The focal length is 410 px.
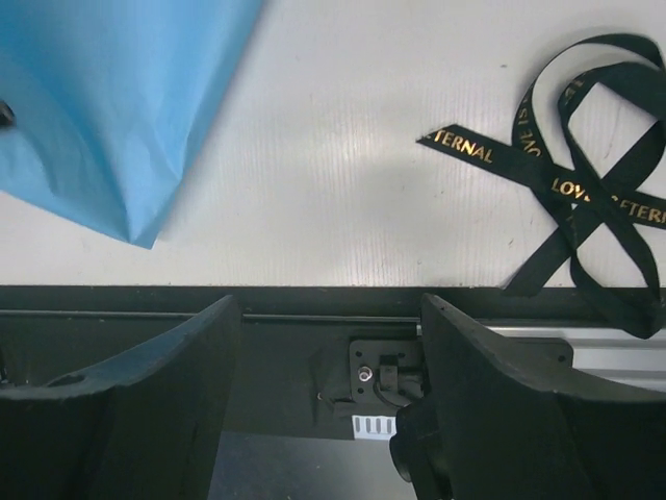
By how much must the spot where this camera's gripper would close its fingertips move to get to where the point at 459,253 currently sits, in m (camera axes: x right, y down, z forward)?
(0.110, -0.019, 0.204)

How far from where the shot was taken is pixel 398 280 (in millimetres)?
368

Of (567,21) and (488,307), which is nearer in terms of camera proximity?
(567,21)

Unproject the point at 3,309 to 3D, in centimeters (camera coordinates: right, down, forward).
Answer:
(-37.3, 6.1, 45.4)

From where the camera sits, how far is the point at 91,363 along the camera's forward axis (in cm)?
44.7

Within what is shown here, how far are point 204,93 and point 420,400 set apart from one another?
295 mm

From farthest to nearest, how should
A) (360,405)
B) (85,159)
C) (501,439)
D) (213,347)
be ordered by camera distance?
1. (360,405)
2. (85,159)
3. (213,347)
4. (501,439)

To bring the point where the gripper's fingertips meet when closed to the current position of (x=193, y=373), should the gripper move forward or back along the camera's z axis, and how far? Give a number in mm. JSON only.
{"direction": "back", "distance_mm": 49}

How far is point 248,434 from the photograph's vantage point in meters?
0.438

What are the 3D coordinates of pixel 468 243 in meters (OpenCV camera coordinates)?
(0.116, -0.011, 0.350)

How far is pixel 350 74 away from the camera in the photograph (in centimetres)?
33.0

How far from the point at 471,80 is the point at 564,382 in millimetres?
299

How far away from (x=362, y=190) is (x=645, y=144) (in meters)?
0.220

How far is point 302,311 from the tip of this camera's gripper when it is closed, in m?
0.249

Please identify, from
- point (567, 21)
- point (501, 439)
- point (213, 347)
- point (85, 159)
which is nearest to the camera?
point (501, 439)

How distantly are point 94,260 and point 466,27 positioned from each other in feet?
1.336

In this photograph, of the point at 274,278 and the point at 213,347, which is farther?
the point at 274,278

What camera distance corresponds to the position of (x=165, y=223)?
0.391 meters

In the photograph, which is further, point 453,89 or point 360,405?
point 360,405

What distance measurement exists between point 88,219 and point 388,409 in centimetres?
32.9

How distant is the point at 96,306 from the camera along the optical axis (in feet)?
1.418

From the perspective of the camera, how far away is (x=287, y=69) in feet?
1.103

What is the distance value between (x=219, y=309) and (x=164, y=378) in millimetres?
42

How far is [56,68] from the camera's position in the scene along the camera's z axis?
33.9cm

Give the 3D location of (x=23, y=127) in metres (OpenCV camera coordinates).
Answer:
(-0.249, -0.102, 0.322)

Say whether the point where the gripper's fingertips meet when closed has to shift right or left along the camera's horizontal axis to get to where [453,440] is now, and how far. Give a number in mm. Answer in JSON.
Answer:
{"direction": "right", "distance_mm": 34}

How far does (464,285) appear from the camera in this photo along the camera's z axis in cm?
36.0
